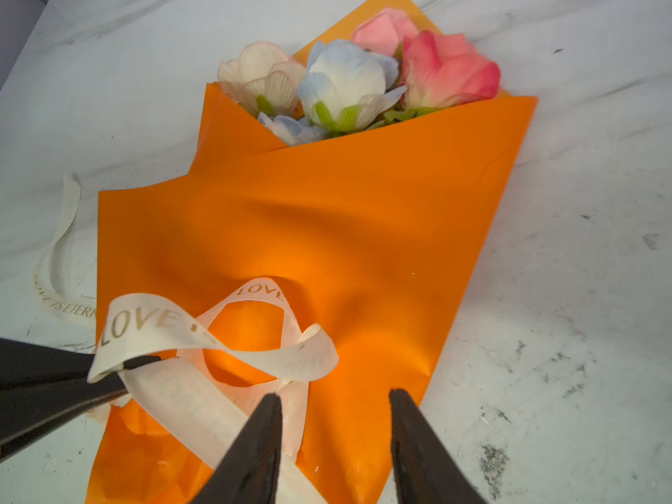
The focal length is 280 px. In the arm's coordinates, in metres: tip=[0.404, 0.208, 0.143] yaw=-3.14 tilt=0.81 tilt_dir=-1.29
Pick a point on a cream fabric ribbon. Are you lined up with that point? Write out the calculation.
Cream fabric ribbon: at (143, 322)
Where the gripper would land if lowered vertically: (368, 375)
Gap right in the image ≈ -0.068 m
Gap up in the image ≈ 0.026 m
Image right, in the arm's axes = (cos(yaw), sin(yaw)) = (cos(-3.14), sin(-3.14)) = (-1.000, -0.002)
Image up, in the arm's axes = (-sin(yaw), cos(yaw)) = (0.002, -1.000)
Move = gap right * image right + gap up * image up = -0.068 * (-1.000, -0.002) + 0.026 * (0.002, -1.000) = (0.068, -0.026) m
New position = tip + move = (0.404, 0.208) + (0.068, -0.026) = (0.472, 0.182) m
Length of the move = sqrt(0.068^2 + (-0.026)^2) = 0.073 m
Lined up (within 0.02 m)? 0.073 >= 0.02, so no
